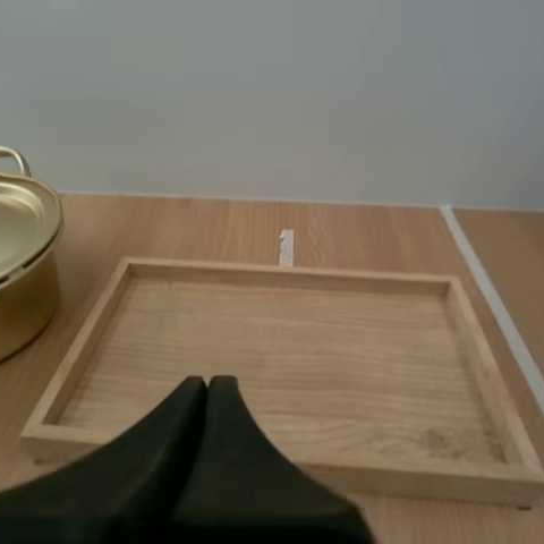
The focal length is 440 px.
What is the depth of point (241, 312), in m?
0.321
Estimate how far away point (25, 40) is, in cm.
39.0
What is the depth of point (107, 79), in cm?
40.7
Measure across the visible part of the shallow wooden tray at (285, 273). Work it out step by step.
Real span ≈ 26.2 cm
Opposite edges: (62, 359), (511, 393)
Span in pixels = sqrt((511 - 62)^2 + (393 - 359)^2) = 450 px
